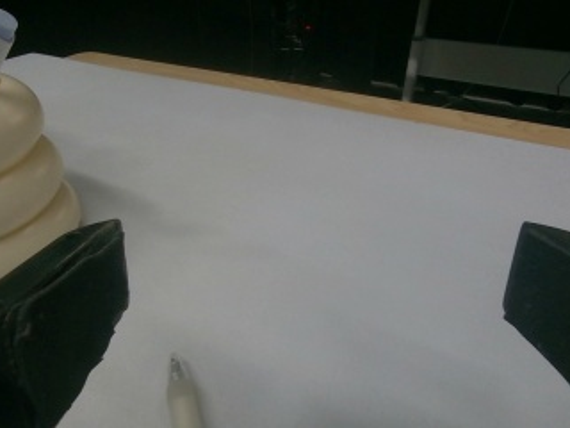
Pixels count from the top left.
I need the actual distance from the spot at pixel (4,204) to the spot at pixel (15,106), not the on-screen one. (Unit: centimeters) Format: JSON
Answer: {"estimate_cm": 4.9}
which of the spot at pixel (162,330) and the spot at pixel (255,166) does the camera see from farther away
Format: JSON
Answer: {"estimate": "spot at pixel (255,166)"}
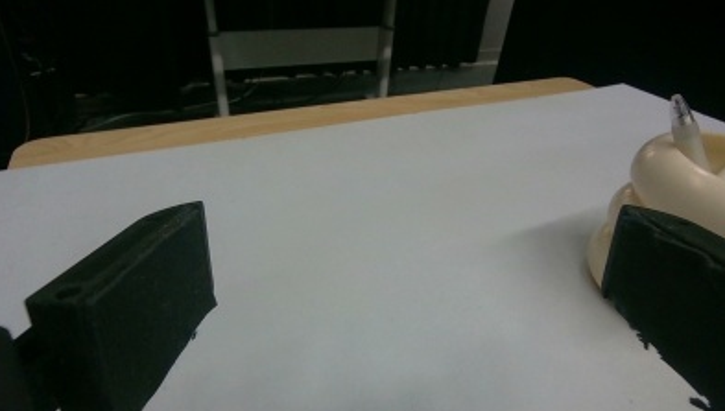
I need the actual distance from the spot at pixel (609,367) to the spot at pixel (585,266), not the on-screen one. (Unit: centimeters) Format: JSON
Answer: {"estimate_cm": 8.3}
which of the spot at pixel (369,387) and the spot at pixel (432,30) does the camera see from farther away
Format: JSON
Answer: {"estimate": "spot at pixel (432,30)"}
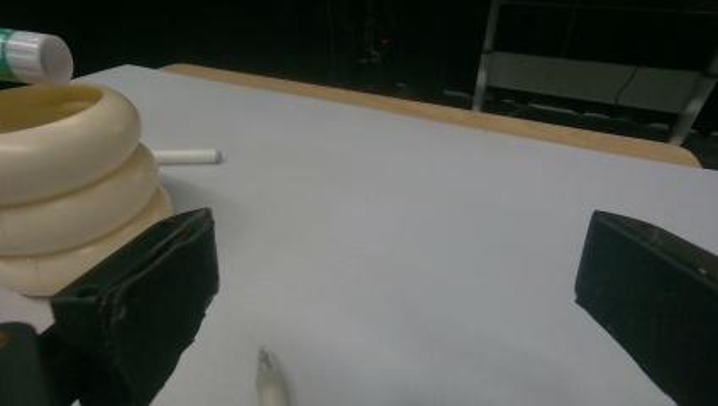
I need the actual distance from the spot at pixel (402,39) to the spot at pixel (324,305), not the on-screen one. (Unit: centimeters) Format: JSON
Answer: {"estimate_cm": 194.6}
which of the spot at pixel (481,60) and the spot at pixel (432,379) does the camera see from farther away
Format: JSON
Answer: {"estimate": "spot at pixel (481,60)"}
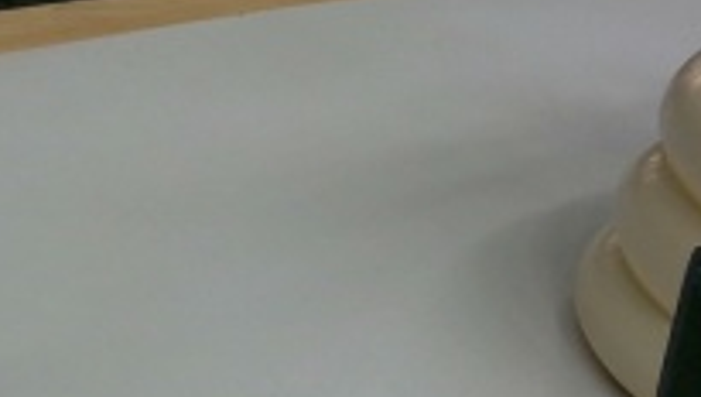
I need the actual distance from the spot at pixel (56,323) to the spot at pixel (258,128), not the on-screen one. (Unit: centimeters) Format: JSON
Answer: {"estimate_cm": 14.7}
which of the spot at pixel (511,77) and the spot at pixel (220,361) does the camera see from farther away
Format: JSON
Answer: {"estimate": "spot at pixel (511,77)"}
